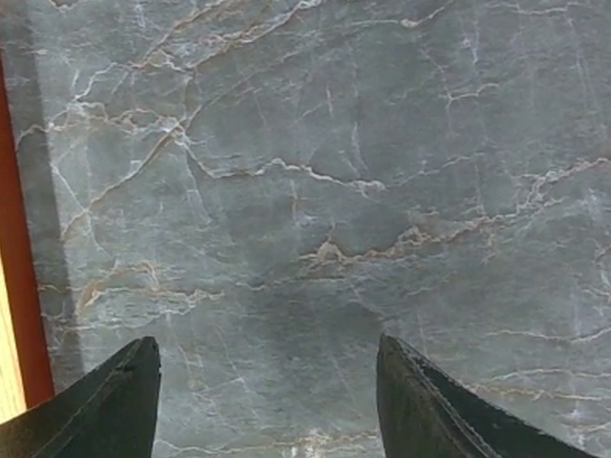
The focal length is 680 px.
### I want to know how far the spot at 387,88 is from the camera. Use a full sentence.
From the viewpoint of this photo, the spot at 387,88 is 18.2 centimetres away.

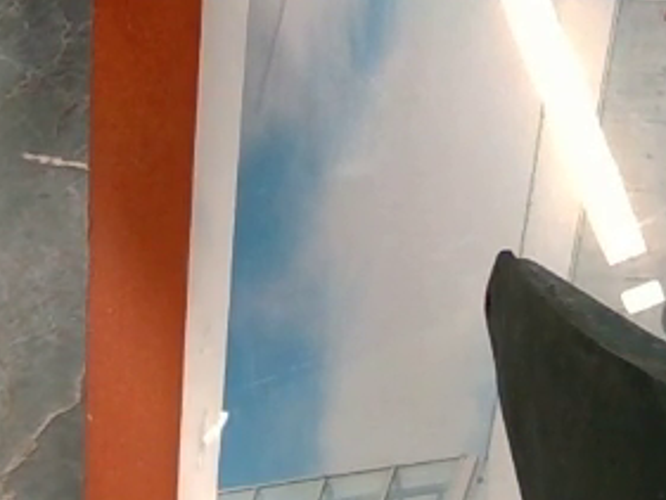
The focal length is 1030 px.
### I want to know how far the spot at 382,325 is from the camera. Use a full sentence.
From the viewpoint of this photo, the spot at 382,325 is 22.9 centimetres away.

